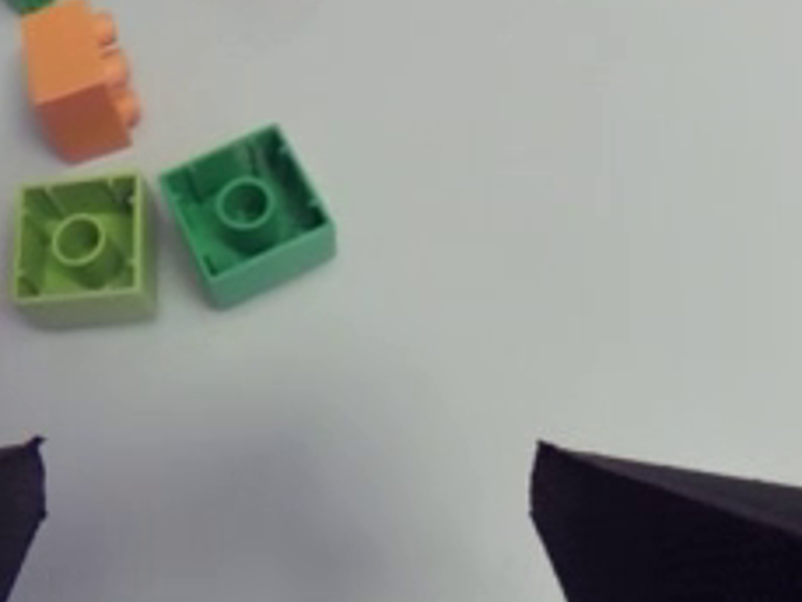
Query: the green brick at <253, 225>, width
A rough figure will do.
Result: Probably around 0.03 m.
